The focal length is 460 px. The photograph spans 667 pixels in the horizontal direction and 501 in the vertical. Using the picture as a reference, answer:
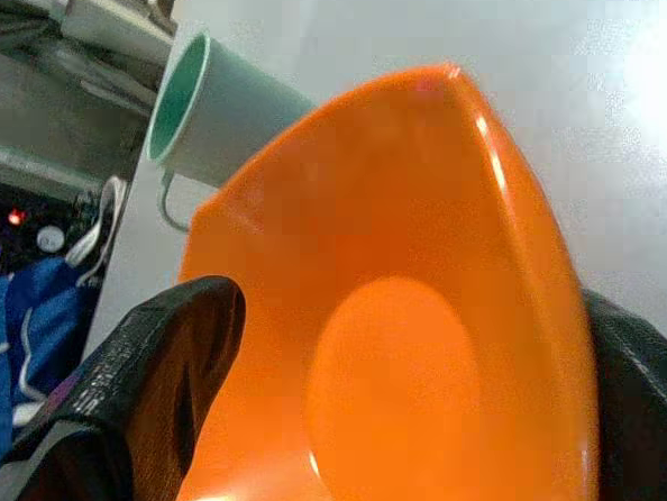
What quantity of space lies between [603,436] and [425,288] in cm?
9.1

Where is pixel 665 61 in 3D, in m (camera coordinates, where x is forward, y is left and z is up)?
(0.135, -0.100, 0.057)

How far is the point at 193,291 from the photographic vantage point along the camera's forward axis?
0.086m

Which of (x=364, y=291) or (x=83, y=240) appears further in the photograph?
(x=83, y=240)

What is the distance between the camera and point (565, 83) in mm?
159

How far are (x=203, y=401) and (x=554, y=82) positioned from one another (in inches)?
6.20

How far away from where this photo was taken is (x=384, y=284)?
17.1cm

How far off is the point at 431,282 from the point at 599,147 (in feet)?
0.224

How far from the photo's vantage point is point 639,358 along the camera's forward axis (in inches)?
2.49

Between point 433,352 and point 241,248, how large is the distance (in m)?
0.100

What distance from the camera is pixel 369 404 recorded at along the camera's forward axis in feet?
0.552

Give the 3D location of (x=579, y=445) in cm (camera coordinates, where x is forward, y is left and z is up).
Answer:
(6.5, -3.6, -2.9)

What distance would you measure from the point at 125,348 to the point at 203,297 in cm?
2.2

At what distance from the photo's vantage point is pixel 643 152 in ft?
0.433

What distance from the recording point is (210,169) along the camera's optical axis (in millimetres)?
261

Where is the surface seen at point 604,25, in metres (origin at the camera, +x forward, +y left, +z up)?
(0.154, -0.093, 0.077)

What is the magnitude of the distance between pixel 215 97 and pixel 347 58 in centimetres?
9.2

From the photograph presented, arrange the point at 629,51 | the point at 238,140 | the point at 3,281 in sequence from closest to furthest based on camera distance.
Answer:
the point at 629,51 < the point at 238,140 < the point at 3,281

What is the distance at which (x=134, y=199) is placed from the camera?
0.628m

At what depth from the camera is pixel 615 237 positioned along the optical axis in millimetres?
132

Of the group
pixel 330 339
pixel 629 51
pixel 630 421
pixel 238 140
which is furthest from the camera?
pixel 238 140

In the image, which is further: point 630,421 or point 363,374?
point 363,374

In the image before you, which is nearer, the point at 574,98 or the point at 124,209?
the point at 574,98
